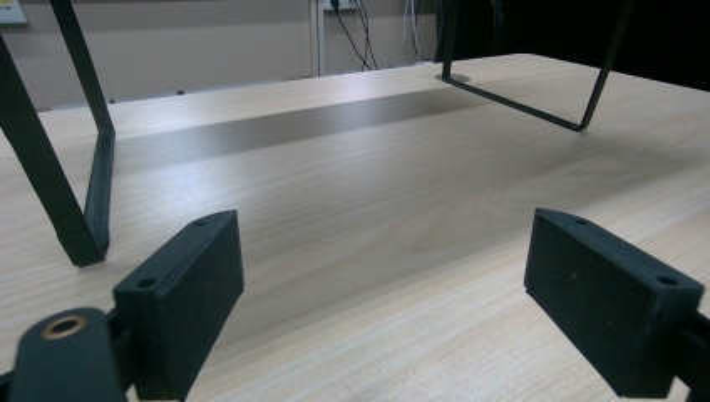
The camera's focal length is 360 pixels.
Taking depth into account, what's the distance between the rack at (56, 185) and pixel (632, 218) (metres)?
Looks like 0.377 m.
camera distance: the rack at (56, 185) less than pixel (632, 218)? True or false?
True.
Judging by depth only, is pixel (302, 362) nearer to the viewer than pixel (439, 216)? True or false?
True.
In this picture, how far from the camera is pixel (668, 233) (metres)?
I'd estimate 0.260 m.
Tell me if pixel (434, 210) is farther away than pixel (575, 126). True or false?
False.
